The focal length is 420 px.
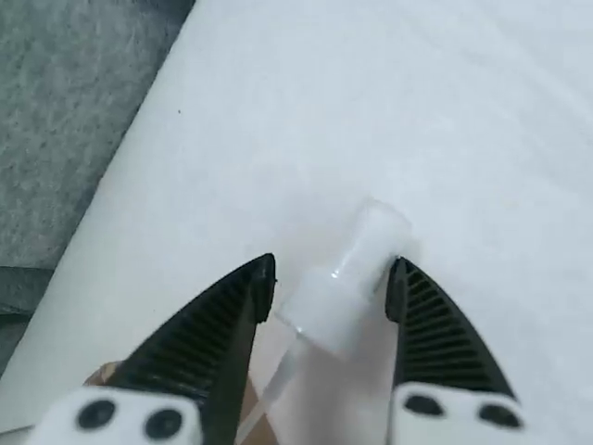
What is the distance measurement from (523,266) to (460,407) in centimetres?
6.8

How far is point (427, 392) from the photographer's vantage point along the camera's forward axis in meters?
0.079

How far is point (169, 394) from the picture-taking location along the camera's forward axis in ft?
0.270

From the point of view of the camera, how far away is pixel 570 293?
4.65 inches

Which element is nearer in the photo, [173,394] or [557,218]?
[173,394]

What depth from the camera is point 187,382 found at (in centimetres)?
8.6

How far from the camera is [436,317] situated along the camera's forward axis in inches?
4.08

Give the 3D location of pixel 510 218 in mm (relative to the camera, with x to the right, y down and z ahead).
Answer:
(65, -1, 132)

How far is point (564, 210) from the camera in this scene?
0.401ft

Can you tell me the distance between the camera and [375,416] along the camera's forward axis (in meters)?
0.151

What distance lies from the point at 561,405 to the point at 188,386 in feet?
0.327

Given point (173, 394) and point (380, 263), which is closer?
point (173, 394)

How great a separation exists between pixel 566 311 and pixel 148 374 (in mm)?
111

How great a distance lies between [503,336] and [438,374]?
5.2cm

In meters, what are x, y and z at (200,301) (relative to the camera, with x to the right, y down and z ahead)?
(-0.027, 0.021, 0.110)

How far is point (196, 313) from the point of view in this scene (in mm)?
105

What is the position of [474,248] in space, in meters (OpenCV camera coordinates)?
(0.056, 0.009, 0.138)

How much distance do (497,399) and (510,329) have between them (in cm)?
5.6

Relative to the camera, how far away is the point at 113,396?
7.6 centimetres

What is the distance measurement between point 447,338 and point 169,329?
0.213 feet
